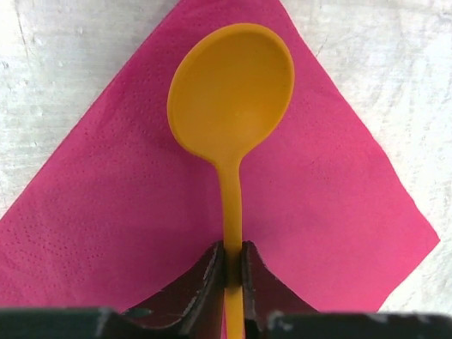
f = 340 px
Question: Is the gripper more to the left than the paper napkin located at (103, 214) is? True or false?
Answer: false

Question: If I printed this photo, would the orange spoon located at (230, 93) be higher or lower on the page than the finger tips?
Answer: higher

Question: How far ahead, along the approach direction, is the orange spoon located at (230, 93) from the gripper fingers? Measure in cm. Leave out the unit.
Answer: 1.3

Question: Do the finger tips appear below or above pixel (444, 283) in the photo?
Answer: above

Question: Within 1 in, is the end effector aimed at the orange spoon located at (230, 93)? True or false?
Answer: false

